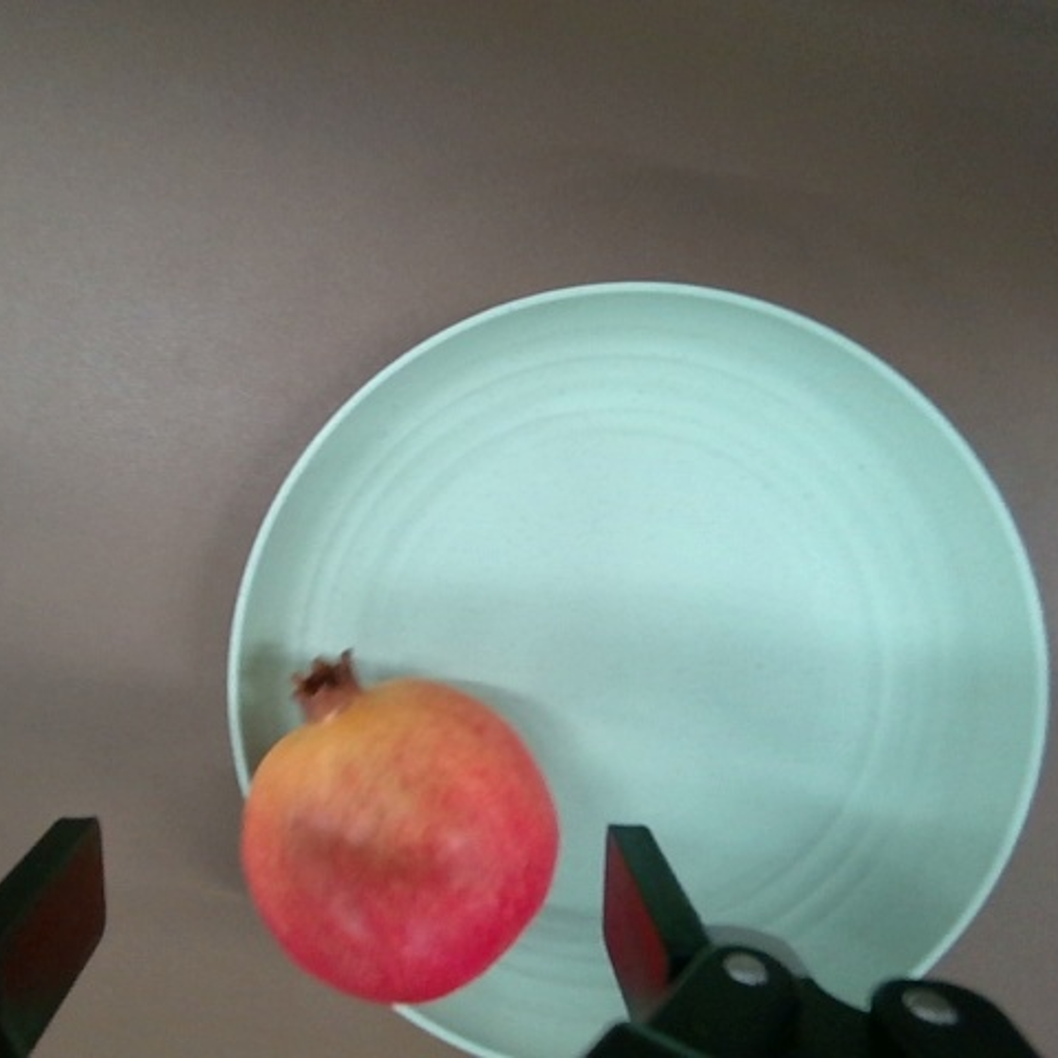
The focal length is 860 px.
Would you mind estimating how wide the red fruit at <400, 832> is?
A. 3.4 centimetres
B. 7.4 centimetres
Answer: B
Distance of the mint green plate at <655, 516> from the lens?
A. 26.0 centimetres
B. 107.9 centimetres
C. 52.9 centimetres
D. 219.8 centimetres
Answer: A
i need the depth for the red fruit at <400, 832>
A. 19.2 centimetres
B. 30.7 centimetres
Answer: A
